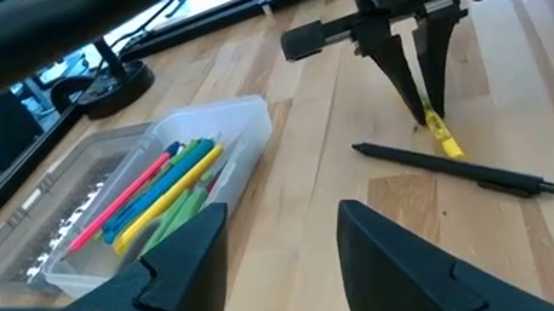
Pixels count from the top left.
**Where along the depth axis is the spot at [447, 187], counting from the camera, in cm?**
about 30.6 cm

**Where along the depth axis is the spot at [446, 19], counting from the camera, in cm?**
about 33.6 cm

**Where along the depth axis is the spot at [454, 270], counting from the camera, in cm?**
about 7.3 cm

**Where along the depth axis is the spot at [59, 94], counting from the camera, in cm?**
about 79.4 cm

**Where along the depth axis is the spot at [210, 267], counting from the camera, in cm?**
about 7.9 cm

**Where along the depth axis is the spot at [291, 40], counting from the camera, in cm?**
about 34.4 cm

